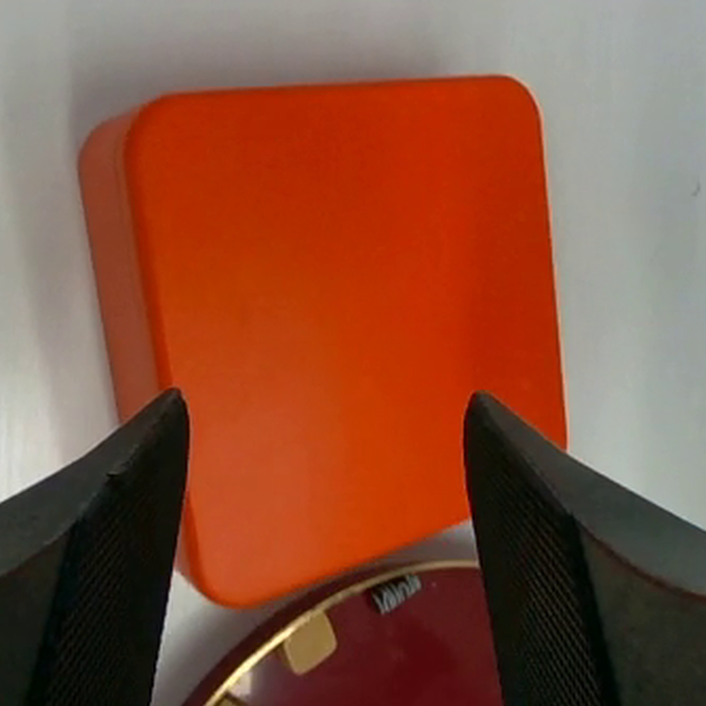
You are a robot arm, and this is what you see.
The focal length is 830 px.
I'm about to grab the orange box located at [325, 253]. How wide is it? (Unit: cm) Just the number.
18.9

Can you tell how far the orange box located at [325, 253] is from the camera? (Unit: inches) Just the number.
11.9

